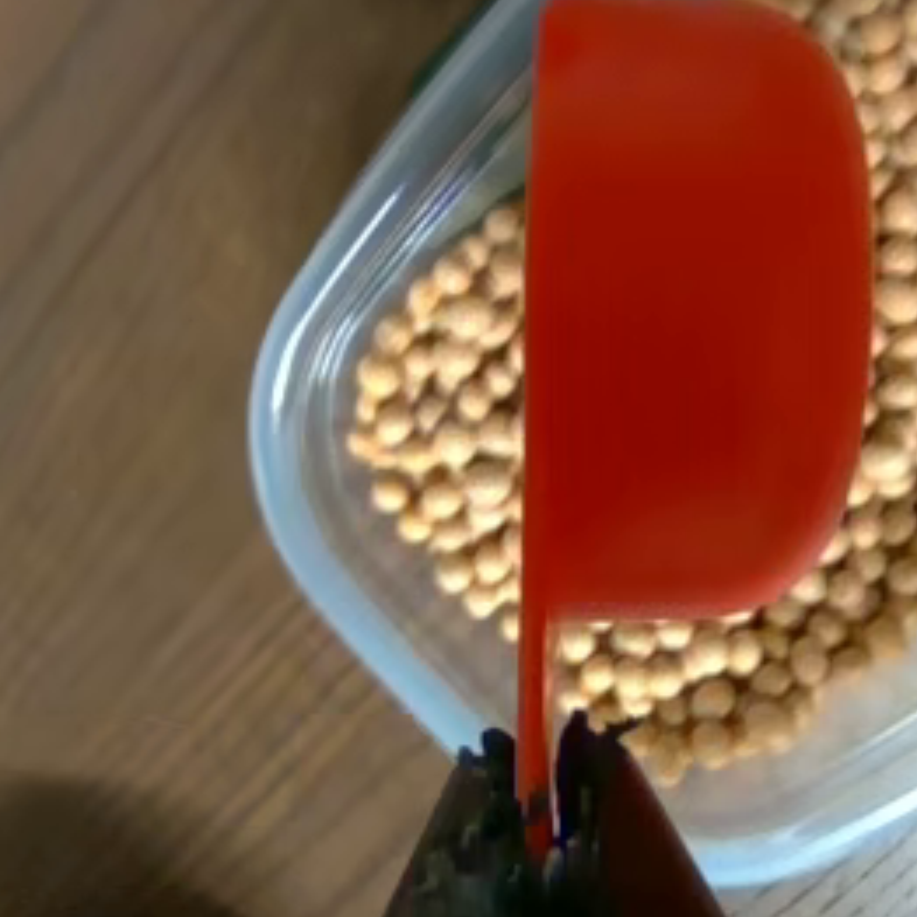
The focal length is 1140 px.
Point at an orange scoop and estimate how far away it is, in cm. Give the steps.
Position in the image: (701, 253)
Opposite edges: (527, 400), (863, 406)
Size in the image = sqrt((863 - 527)^2 + (406 - 400)^2) = 336 px
True size: about 2.9 cm
Distance = focal length * true size / size in the image = 1140 * 2.9 / 336 = 9.8 cm
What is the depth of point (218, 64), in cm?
23.4
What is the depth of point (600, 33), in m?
0.098
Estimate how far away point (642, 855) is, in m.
0.074
